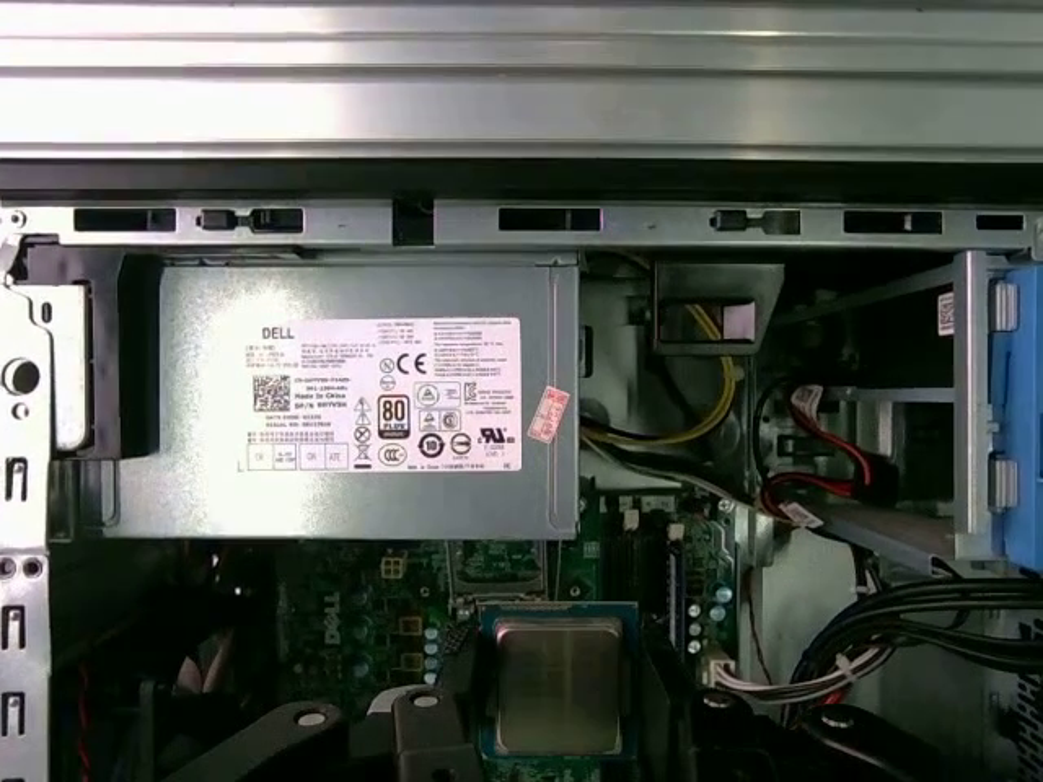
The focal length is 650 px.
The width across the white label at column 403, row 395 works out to 4.2 centimeters.
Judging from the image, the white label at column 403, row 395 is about 7.7 centimeters long.
